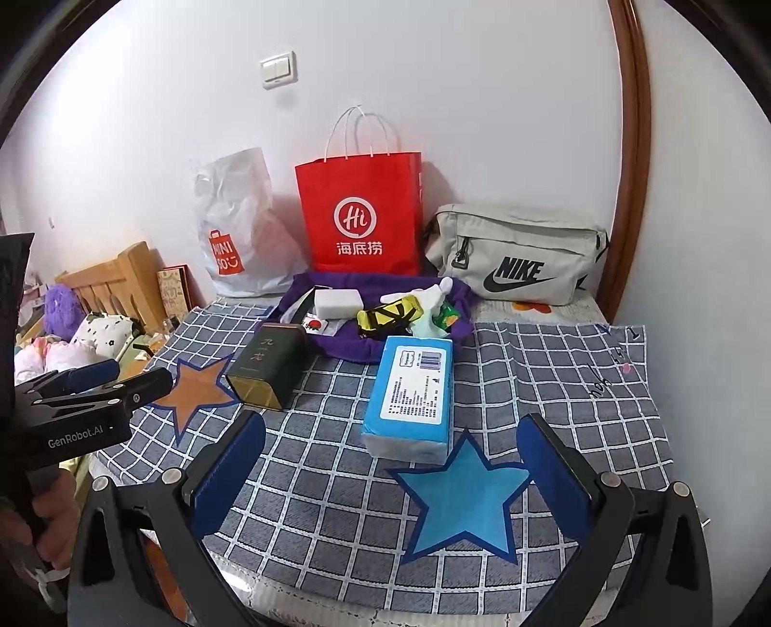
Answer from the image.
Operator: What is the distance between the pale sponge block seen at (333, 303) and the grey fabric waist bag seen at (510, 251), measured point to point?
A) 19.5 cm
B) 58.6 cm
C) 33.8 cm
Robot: C
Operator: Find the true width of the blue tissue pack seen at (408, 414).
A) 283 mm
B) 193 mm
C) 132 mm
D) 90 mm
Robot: D
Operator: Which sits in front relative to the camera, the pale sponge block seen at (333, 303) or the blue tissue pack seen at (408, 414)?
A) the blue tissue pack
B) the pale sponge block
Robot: A
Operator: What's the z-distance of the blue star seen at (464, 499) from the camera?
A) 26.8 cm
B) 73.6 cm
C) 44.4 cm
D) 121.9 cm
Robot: A
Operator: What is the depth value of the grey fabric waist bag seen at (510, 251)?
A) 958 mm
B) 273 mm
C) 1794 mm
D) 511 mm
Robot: D
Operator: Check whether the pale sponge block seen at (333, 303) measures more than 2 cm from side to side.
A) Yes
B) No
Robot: A
